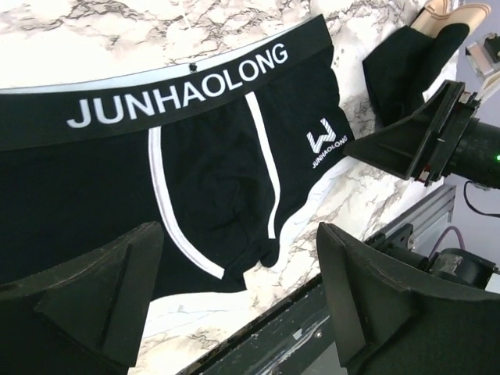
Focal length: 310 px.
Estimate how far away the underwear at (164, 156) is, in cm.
25.5
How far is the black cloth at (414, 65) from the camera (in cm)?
42.3
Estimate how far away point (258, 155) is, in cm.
28.9
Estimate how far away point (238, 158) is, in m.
0.274
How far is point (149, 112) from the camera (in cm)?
21.7
